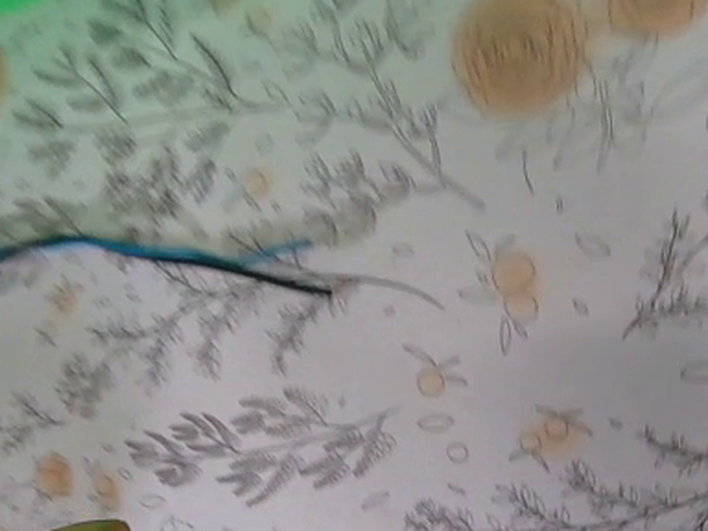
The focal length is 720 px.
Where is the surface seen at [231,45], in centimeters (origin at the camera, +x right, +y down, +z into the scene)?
(-4.1, -7.5, 25.1)

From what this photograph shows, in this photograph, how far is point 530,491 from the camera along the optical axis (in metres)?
0.21

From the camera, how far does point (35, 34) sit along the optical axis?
11.41 inches

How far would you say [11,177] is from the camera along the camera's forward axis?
297 millimetres

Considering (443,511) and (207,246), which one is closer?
(443,511)

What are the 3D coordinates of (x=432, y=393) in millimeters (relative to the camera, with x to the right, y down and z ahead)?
(24, 40, 221)

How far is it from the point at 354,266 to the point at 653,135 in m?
0.10

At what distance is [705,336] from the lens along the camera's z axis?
0.609ft

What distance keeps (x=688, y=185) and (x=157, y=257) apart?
0.590 ft

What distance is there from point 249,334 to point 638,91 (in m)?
0.15

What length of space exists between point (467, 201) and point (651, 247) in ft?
0.18

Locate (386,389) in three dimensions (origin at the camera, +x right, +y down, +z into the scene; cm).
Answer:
(1.0, 3.9, 22.7)

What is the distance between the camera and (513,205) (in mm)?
208

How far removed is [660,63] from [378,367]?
0.400 feet

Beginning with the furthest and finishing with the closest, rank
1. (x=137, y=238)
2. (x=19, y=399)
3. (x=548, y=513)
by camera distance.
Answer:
(x=19, y=399) → (x=137, y=238) → (x=548, y=513)

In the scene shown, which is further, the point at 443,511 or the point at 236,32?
the point at 236,32

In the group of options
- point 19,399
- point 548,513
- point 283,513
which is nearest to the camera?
point 548,513

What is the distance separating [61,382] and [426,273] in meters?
0.16

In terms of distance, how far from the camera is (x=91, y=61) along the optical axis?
27.8 cm

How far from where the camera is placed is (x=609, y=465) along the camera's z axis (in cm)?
19.7

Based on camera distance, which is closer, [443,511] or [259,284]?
[443,511]

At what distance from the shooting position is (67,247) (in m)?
0.28

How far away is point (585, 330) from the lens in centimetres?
20.0
